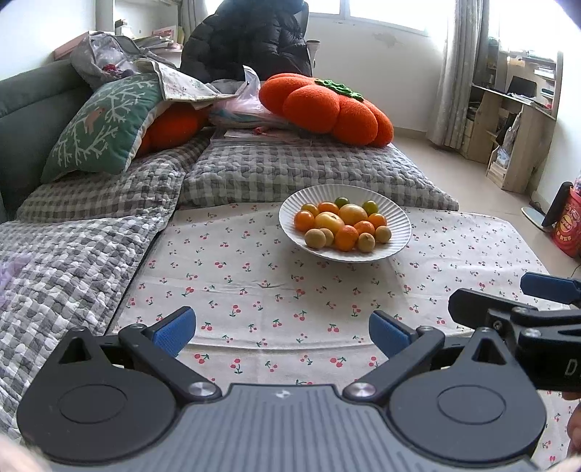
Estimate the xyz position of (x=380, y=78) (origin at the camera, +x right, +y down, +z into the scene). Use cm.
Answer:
(86.7, -149.4, 192.3)

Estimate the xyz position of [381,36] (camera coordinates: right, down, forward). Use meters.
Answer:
(0.849, -1.816, 1.673)

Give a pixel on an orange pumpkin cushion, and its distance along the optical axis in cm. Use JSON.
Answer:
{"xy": [326, 108], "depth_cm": 52.9}

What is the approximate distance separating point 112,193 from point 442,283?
24.47 inches

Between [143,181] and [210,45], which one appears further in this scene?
[210,45]

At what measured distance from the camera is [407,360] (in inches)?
2.74

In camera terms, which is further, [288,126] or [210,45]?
[210,45]

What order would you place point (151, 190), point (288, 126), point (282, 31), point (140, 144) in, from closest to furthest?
point (151, 190) → point (140, 144) → point (288, 126) → point (282, 31)

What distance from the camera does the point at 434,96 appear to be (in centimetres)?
189.3

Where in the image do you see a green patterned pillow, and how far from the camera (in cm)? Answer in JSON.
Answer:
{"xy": [101, 127], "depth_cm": 44.5}

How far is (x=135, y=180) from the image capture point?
47.5 cm

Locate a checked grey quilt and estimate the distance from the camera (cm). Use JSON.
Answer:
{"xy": [90, 225], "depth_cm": 37.5}

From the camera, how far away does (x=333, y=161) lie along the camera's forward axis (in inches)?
20.98

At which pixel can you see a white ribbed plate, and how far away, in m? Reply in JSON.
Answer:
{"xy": [397, 219], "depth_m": 0.419}

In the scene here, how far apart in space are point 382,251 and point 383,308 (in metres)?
0.083

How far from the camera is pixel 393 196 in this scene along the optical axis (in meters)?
0.514

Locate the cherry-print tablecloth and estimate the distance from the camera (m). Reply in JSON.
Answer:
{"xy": [254, 283], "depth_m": 0.366}

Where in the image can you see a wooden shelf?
[515, 138]

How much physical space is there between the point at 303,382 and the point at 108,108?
2.112 ft

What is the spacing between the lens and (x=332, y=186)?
49.1cm

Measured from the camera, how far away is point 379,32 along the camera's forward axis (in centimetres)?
164.6

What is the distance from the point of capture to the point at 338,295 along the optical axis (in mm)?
349

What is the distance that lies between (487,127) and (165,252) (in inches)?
102.52
